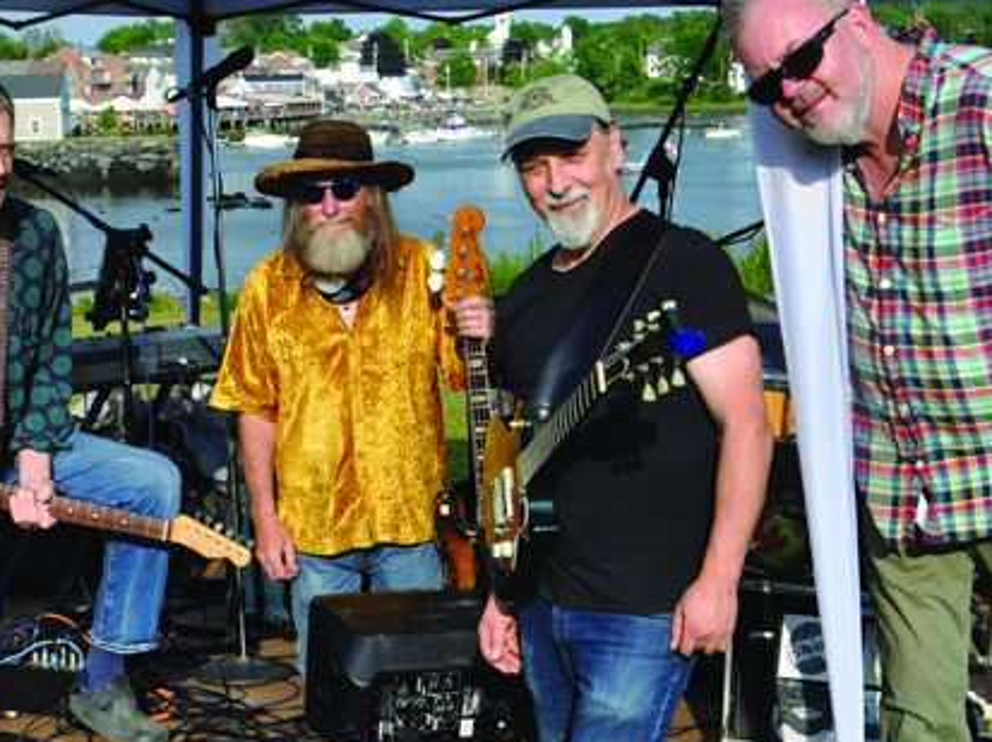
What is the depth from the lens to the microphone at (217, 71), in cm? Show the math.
Opposite edges: (171, 103), (253, 48)
Actual size across the line of sight ≈ 39.2 cm
Size in pixels = √((253 - 171)² + (103 - 48)²) = 99 px
Focal length ≈ 1610 px
Distance = focal length · actual size / size in pixels = 1610 · 39.2 / 99 = 637.5 cm
